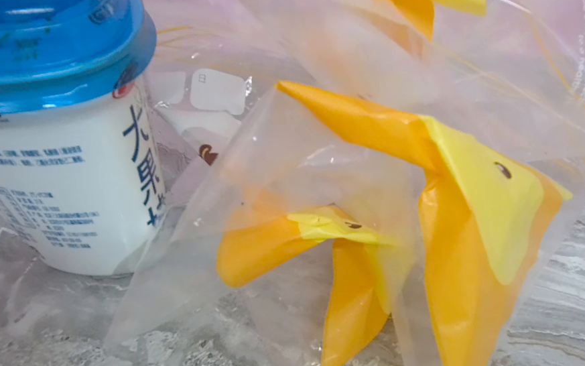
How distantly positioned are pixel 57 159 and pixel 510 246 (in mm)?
159

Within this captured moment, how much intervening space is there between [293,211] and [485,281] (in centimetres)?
6.4

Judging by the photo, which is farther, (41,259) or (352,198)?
(41,259)

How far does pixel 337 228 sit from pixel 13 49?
0.110 meters

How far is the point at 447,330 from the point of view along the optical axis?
0.121 metres

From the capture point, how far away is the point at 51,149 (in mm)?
174

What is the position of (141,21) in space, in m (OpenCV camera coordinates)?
(-0.052, -0.052, 0.183)

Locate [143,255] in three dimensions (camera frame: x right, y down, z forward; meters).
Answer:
(-0.064, 0.031, 0.208)

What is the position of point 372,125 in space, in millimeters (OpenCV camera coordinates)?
(22, -14, 121)

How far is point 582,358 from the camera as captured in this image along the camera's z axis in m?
0.165

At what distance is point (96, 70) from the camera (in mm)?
161

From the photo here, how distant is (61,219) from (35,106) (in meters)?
0.056

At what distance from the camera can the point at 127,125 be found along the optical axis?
0.184m

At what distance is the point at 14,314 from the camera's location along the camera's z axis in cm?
21.3

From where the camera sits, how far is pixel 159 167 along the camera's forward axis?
21.4 centimetres

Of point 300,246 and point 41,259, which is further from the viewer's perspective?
point 41,259

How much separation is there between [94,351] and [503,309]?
16.4 centimetres

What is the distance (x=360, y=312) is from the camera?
0.563 feet

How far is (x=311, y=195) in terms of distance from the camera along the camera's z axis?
147 millimetres

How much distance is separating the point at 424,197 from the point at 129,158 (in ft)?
0.391
